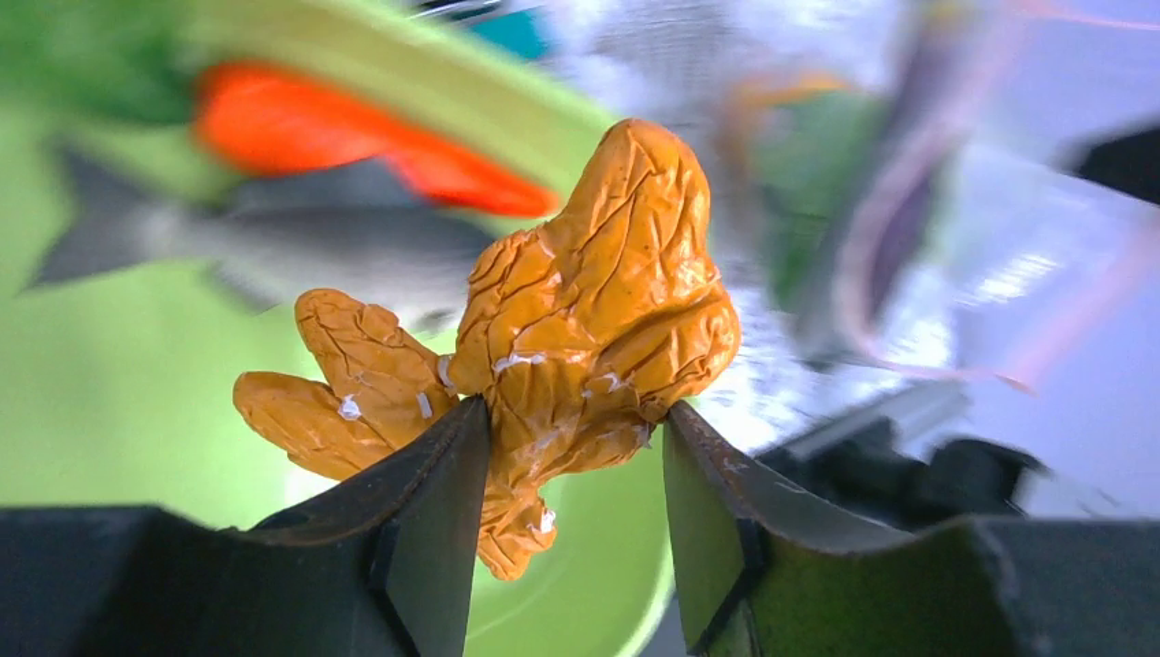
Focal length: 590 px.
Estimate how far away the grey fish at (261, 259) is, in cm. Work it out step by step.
True span: about 5.8 cm
Opposite edges: (256, 311), (271, 179)
Span in pixels = sqrt((271 - 256)^2 + (311 - 179)^2) = 133 px
Distance = focal length * true span / span in pixels = 590 * 5.8 / 133 = 25.7 cm
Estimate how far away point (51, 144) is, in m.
0.21
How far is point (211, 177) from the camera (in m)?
0.24
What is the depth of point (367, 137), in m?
0.24
